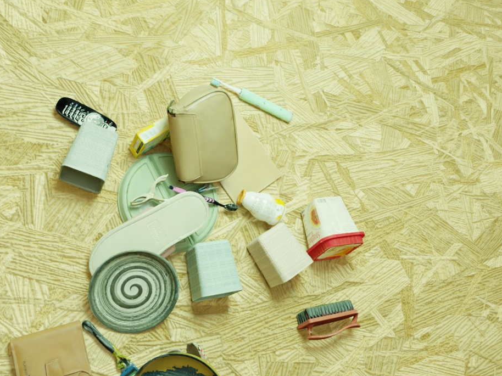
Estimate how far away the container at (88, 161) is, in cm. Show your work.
Endpoints: (100, 126), (77, 187)
Actual span ≈ 13.4 cm
Apparent span = √((100 − 77)² + (187 − 126)²) = 65 px
Focal length ≈ 500 px
Depth = focal length × actual span / apparent span = 500 × 13.4 / 65 = 103.1 cm
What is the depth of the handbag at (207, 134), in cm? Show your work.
Endpoints: (203, 85), (203, 183)
Actual span ≈ 20.7 cm
Apparent span = 183 − 85 = 98 px
Depth = focal length × actual span / apparent span = 500 × 20.7 / 98 = 105.6 cm
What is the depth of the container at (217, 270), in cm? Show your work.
Endpoints: (205, 242), (216, 298)
Actual span ≈ 12.0 cm
Apparent span = √((216 − 205)² + (298 − 242)²) = 57 px
Depth = focal length × actual span / apparent span = 500 × 12.0 / 57 = 105.3 cm
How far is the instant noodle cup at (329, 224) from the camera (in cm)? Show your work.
Endpoints: (332, 196), (332, 259)
Actual span ≈ 14.5 cm
Apparent span = 259 − 196 = 63 px
Depth = focal length × actual span / apparent span = 500 × 14.5 / 63 = 115.1 cm
